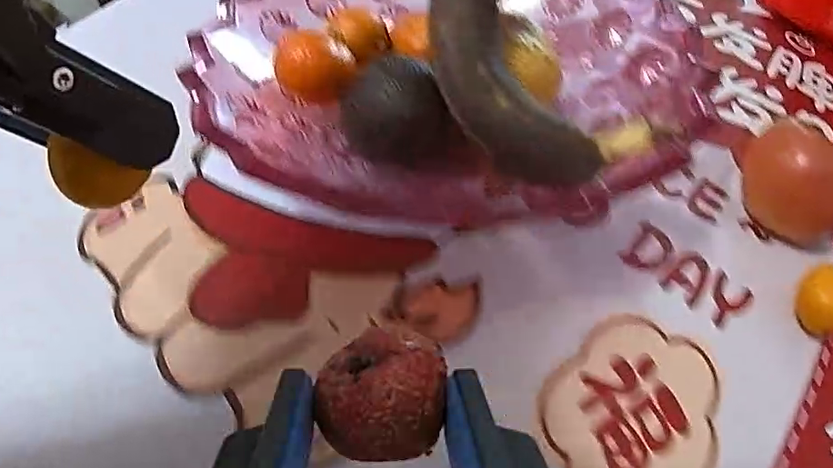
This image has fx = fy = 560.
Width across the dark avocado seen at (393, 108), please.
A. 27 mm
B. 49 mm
B.
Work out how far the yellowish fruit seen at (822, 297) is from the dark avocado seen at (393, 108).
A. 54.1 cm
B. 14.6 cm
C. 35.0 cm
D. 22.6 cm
D.
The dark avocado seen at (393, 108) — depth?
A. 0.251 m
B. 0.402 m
A.
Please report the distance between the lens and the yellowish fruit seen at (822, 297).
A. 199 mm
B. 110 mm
A.
